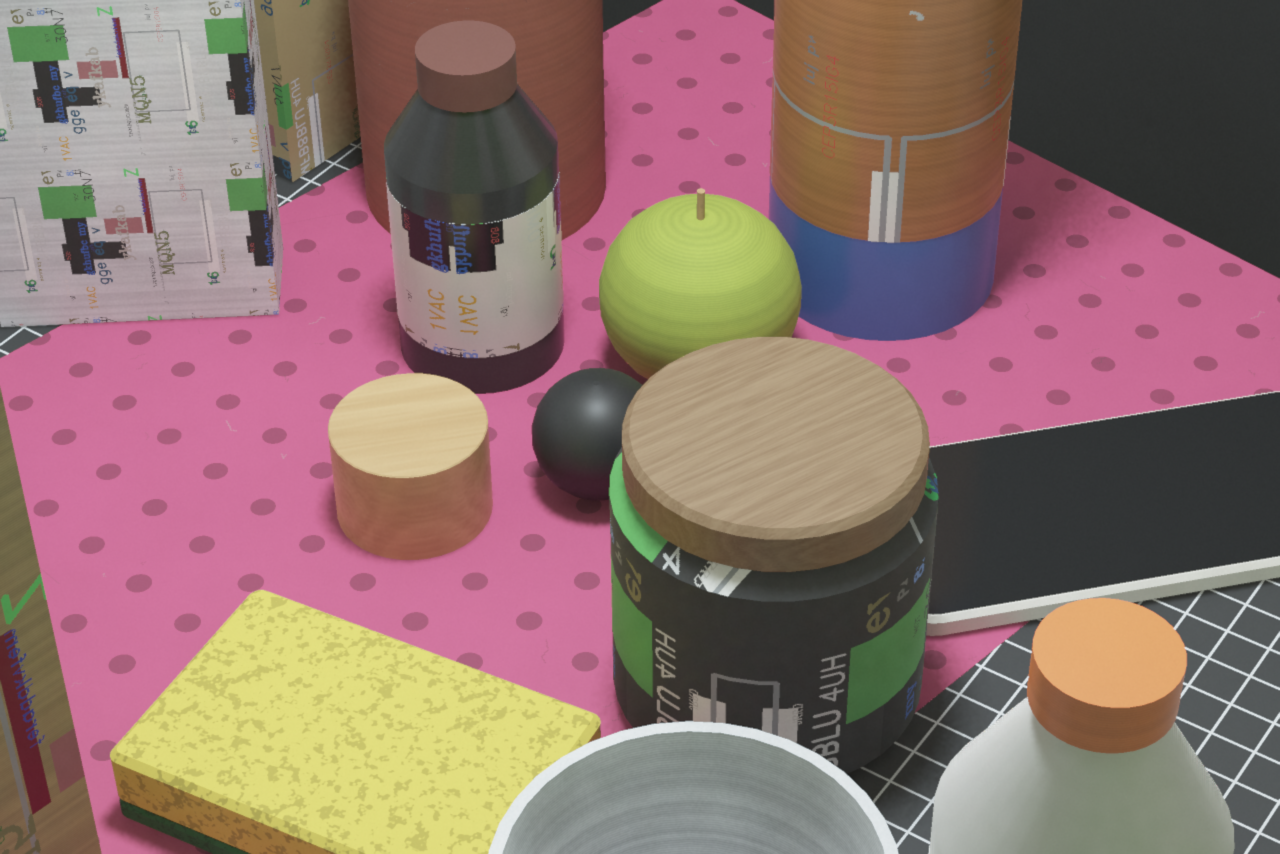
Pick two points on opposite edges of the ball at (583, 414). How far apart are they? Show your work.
Real size: about 3.7 cm
Endpoints: (562, 489), (597, 368)
Apparent size = sqrt((597 - 562)^2 + (489 - 368)^2) = 126 px
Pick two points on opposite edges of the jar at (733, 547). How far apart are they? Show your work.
Real size: about 8.4 cm
Endpoints: (610, 536), (932, 565)
Apparent size = sqrt((932 - 610)^2 + (565 - 536)^2) = 323 px
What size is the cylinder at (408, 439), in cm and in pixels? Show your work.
Real size: about 5.7 cm
Endpoints: (403, 374), (420, 559)
Apparent size = sqrt((420 - 403)^2 + (559 - 374)^2) = 186 px
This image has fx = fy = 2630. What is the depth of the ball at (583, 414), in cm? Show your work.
Depth = focal length * real size / apparent size = 2630 * 3.7 / 126 = 77.2 cm
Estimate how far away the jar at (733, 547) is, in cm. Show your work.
Depth = focal length * real size / apparent size = 2630 * 8.4 / 323 = 68.4 cm
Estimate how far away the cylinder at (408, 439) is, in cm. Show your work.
Depth = focal length * real size / apparent size = 2630 * 5.7 / 186 = 80.6 cm
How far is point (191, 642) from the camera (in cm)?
75.3
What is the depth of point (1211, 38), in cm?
110.1
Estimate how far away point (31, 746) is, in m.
0.61
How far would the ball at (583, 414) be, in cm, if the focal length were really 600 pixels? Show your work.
Depth = focal length * real size / apparent size = 600 * 3.7 / 126 = 17.6 cm
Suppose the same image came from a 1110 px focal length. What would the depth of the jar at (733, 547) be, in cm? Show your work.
Depth = focal length * real size / apparent size = 1110 * 8.4 / 323 = 28.9 cm
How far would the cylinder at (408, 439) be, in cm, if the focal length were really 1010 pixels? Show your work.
Depth = focal length * real size / apparent size = 1010 * 5.7 / 186 = 31.0 cm
